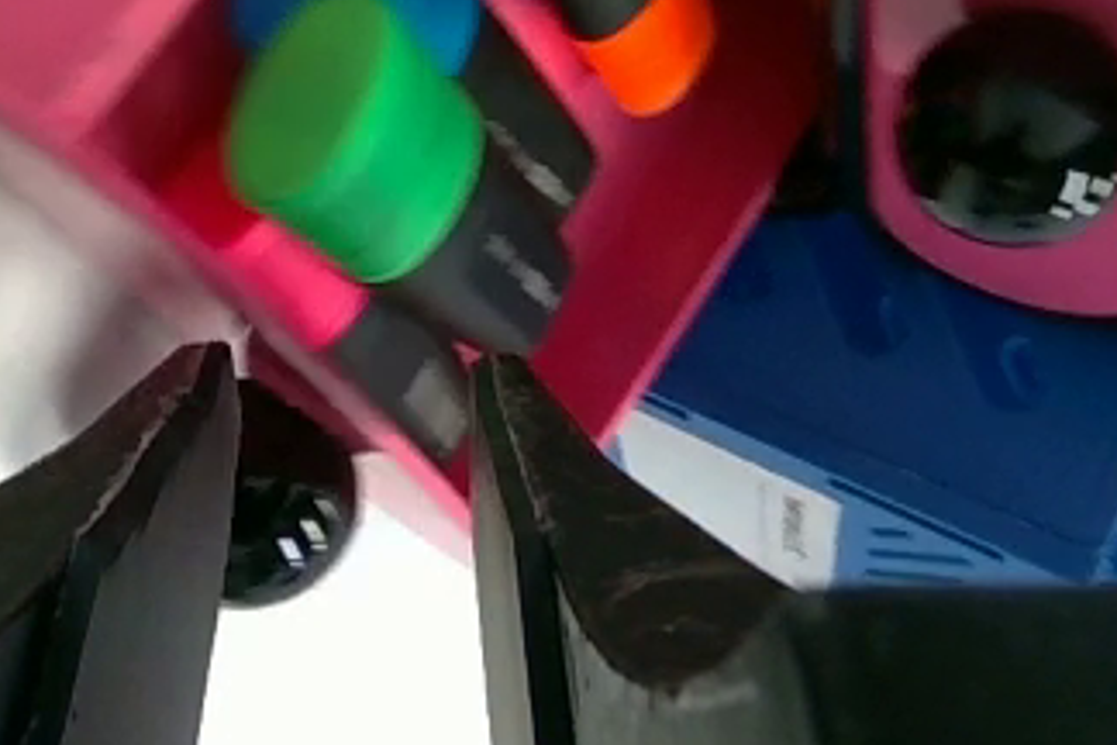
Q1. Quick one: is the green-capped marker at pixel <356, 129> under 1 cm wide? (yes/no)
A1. No

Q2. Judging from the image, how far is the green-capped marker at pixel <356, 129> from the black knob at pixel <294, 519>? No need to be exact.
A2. Straight line: 6 cm.

